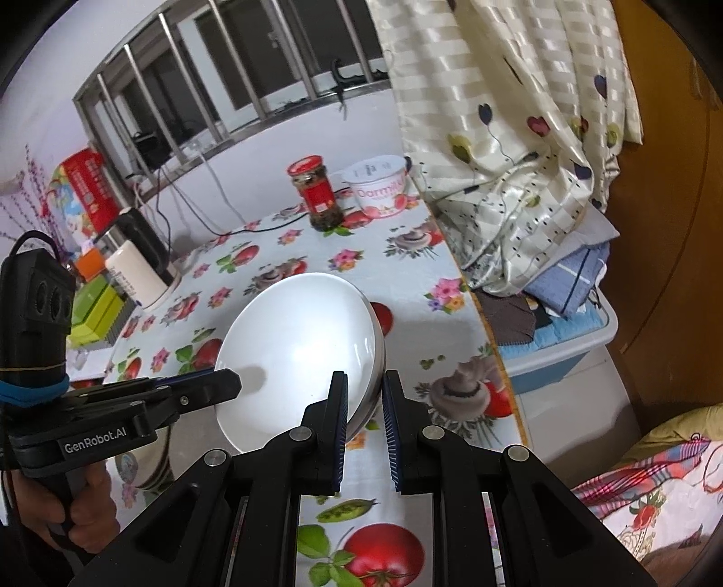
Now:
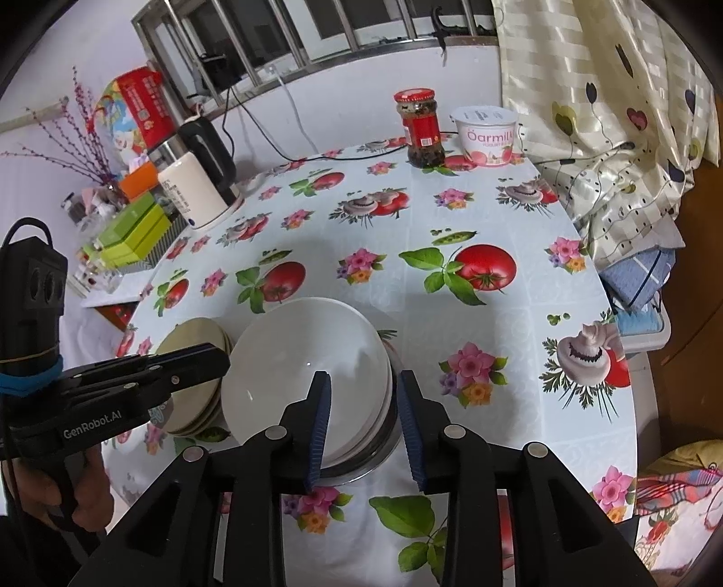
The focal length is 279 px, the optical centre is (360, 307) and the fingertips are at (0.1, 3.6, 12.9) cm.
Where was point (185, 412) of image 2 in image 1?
[146, 470]
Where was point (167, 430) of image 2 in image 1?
[136, 485]
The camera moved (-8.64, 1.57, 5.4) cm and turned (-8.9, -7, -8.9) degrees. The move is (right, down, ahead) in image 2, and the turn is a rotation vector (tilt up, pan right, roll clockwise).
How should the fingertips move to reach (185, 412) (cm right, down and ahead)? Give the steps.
In image 1: (146, 470)
Lens distortion: too large to triangulate
Estimated depth: about 23.5 cm
Right of the camera: about -18.3 cm
Down from the camera: about 11.0 cm
From the fingertips = (right, down, depth) - fingertips = (-18.3, 11.0, 23.5) - (0.1, 3.6, 12.9) = (-18.4, 7.4, 10.6) cm
Is that point where the fingertips would close? no
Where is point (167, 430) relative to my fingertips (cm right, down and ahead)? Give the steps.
In image 1: (136, 485)
Lens distortion: too large to triangulate
Estimated depth: about 22.4 cm
Right of the camera: about -20.8 cm
Down from the camera: about 13.2 cm
From the fingertips = (right, down, depth) - fingertips = (-20.8, 13.2, 22.4) - (0.1, 3.6, 12.9) = (-20.9, 9.6, 9.5) cm
Is that point where the fingertips would close? no
